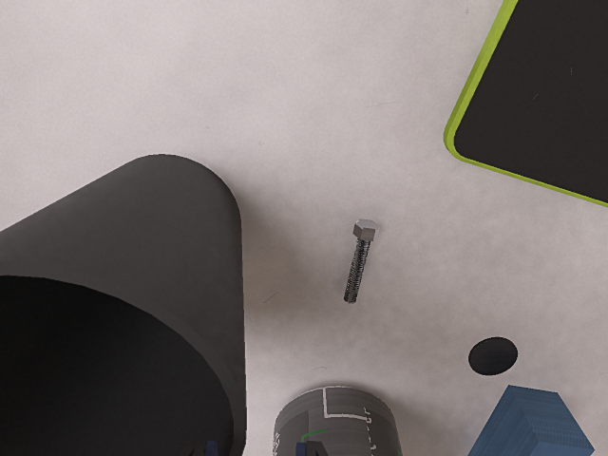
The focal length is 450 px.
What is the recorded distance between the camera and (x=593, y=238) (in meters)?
0.200

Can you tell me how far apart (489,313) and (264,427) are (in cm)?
13.5

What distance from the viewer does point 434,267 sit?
20.6 cm

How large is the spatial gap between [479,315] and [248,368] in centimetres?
11.7

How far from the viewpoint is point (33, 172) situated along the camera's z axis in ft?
0.601

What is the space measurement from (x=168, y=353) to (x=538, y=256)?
0.162 m

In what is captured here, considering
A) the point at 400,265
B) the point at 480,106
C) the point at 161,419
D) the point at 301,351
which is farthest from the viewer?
the point at 301,351

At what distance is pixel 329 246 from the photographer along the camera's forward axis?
20.0 cm

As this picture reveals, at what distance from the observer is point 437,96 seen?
0.562 ft

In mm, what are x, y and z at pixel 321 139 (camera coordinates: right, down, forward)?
(7, -35, 178)

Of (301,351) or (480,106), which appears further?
(301,351)

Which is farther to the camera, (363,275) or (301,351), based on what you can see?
(301,351)

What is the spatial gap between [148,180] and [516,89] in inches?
5.15

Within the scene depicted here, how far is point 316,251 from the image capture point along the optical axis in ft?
0.660

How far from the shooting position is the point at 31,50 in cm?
16.2

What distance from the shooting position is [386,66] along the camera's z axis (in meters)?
0.166

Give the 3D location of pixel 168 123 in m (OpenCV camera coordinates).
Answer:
(-0.052, -0.040, 0.175)
